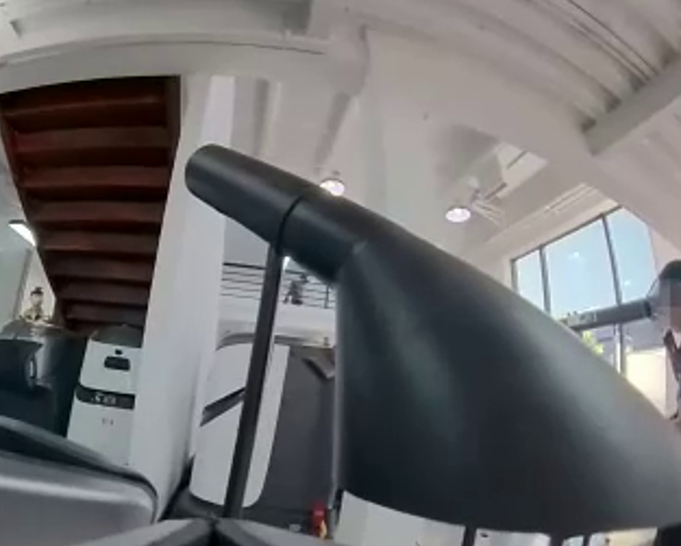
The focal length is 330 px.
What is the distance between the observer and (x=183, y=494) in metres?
1.188

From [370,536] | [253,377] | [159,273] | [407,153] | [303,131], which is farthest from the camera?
[303,131]

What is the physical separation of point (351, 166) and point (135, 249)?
4.782 metres

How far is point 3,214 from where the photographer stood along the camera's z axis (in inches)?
91.08

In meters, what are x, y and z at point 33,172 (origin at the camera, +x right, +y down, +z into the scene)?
(-2.062, -0.884, 1.701)

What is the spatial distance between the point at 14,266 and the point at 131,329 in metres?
1.956

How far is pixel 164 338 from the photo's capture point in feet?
3.651

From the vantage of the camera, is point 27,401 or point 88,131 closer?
point 27,401

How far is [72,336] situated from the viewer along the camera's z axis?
1.616m

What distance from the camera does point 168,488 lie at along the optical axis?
3.816 ft

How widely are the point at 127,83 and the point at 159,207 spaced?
85.2 cm

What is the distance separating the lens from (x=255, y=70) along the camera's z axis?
161.6 centimetres

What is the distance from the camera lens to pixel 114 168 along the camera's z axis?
1.909 metres

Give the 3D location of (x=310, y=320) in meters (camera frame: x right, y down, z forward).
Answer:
(-0.536, 0.866, 6.087)

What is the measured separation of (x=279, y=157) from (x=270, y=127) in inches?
25.54

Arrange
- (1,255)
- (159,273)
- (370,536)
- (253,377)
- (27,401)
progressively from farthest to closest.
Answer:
(1,255) → (159,273) → (370,536) → (27,401) → (253,377)

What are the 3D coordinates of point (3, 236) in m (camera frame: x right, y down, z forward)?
(-3.481, -0.663, 2.371)

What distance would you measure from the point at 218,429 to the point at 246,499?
350 mm

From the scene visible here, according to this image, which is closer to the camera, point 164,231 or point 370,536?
point 370,536

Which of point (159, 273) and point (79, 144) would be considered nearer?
point (159, 273)

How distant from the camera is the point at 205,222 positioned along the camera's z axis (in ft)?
5.882

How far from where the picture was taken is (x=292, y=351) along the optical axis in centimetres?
147.6

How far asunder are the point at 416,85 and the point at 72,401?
2606mm
